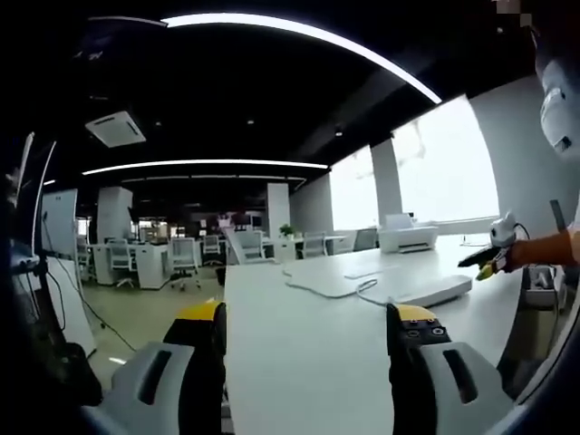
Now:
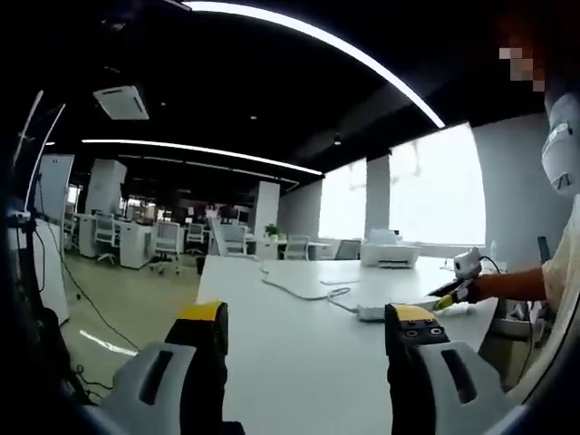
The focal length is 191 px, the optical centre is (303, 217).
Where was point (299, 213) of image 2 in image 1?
[311, 209]
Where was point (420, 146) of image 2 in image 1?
[421, 125]
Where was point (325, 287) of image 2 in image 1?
[351, 282]
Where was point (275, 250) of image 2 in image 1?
[292, 250]
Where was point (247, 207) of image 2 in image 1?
[259, 211]
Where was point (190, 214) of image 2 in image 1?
[203, 226]
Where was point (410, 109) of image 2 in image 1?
[405, 89]
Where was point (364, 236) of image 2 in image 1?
[379, 223]
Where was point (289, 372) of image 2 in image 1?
[328, 378]
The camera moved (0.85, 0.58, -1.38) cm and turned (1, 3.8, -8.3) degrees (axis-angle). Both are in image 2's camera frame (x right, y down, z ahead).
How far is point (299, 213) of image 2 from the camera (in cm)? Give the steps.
Same point in image 1: (311, 209)
Lens distortion: small
Without the rotation = (311, 209) rotated by (-1, -3.8, 8.3) degrees = (299, 213)
Disparity in x = 299 − 299 = 0 px, too small to triangulate
Depth by eye ≈ 611.2 cm
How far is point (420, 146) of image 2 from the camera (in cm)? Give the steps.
Same point in image 1: (421, 125)
Lens distortion: too large to triangulate
Depth by eye ≈ 262.9 cm
